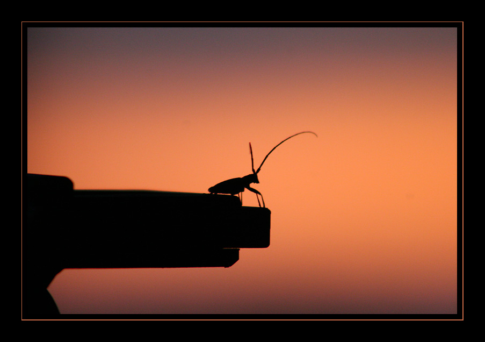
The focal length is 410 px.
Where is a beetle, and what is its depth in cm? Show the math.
Pixel: (246, 180)
Edges: (210, 193), (309, 130)
Apparent size = √((309 − 210)² + (193 − 130)²) = 117 px
Actual size ≈ 5.0 cm
Depth = focal length × actual size ÷ apparent size = 410 × 5.0 ÷ 117 = 17.5 cm
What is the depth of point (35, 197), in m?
0.14
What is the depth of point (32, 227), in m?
0.14
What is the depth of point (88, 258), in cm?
14.3
